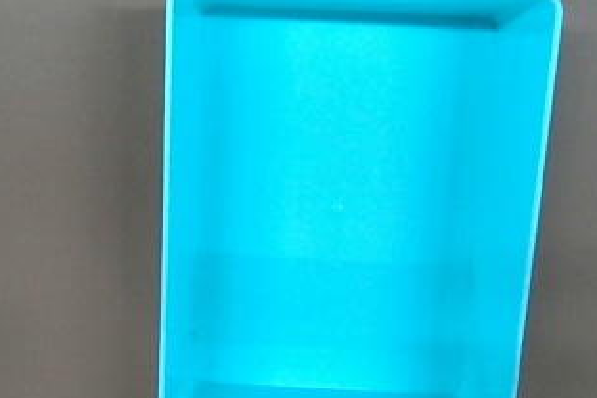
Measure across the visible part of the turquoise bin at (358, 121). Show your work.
Actual size ≈ 23.8 cm
Opposite edges: (162, 212), (535, 230)
Apparent size = √((535 - 162)² + (230 - 212)²) = 373 px
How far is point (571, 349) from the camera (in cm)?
57.5
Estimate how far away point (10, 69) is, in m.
0.55
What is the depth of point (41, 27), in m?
0.55
